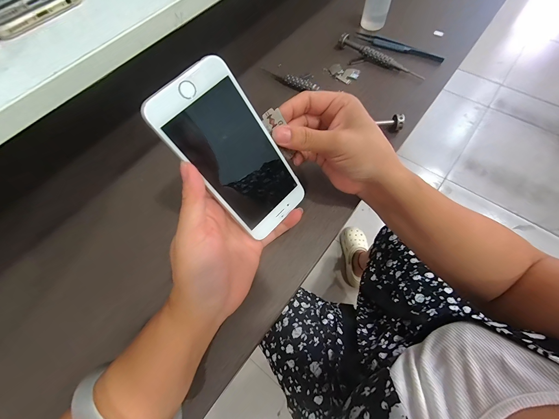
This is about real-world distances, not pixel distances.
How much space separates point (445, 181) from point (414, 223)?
47.84 inches

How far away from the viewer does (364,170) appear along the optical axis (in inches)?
8.13

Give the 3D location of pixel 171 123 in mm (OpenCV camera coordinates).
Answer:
(-71, -56, 166)

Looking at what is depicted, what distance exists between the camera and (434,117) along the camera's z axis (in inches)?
53.83

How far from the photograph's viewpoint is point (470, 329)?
0.237 m

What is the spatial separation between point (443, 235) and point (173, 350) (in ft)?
0.833

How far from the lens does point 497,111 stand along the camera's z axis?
1370 millimetres

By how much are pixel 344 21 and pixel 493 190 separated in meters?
1.209

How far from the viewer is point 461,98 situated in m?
1.415

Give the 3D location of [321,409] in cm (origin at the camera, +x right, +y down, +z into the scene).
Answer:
(6.9, 33.1, 41.8)

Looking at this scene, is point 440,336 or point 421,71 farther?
point 421,71

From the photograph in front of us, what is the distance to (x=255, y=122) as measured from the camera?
0.195 meters

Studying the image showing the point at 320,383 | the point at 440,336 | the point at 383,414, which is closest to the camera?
the point at 383,414

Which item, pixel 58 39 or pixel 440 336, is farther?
pixel 440 336

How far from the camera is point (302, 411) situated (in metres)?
0.436

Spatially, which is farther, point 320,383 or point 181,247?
point 320,383

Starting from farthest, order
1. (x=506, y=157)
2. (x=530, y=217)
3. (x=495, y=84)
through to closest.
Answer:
(x=495, y=84) > (x=506, y=157) > (x=530, y=217)

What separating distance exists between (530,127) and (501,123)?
0.140 meters

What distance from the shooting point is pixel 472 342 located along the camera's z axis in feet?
0.728

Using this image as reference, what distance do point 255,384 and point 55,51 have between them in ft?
3.613

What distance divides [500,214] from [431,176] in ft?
1.081

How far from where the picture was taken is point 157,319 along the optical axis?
0.562 ft

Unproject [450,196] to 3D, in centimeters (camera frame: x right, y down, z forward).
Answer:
(82.0, -6.3, 121.2)
